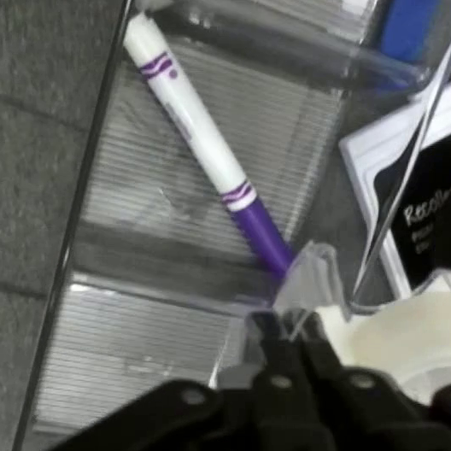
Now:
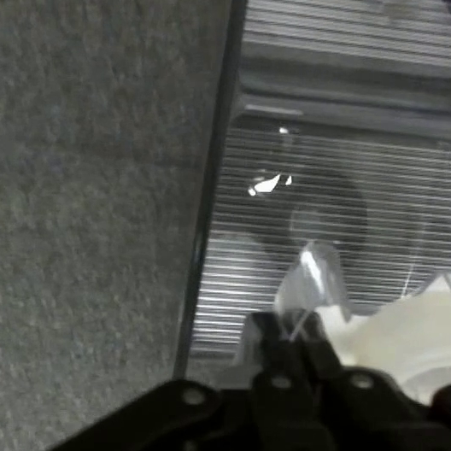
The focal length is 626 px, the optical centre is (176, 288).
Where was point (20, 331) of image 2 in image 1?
out of view
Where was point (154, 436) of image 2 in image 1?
on the gripper
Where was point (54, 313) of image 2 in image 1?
out of view
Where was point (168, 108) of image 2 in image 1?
[32, 255]
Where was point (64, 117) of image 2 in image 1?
out of view
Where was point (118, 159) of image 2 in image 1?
out of view
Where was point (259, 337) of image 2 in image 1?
on the gripper
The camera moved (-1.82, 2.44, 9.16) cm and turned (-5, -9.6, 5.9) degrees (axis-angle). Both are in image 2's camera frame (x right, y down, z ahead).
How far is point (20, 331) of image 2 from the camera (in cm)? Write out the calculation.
Same point in image 1: out of view, so can't triangulate
Estimated depth ≈ 24.4 cm
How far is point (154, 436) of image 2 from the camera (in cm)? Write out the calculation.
Same point in image 1: it moves with the camera, so can't triangulate
Estimated depth ≈ 10.7 cm
